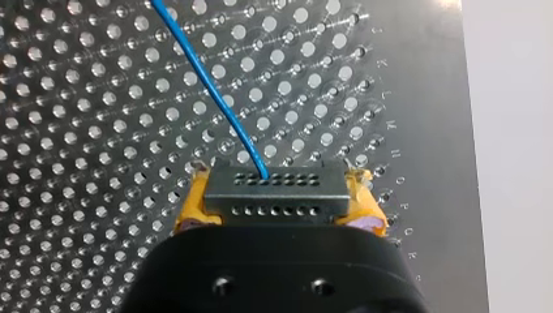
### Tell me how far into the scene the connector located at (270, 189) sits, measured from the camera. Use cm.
approximately 11.4 cm

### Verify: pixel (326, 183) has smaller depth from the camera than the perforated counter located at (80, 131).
yep

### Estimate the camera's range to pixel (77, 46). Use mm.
approximately 267 mm

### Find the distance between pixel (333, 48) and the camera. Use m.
approximately 0.262 m

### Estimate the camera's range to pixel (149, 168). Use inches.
approximately 11.6 in

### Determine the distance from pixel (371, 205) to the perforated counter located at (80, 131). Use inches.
approximately 9.6 in

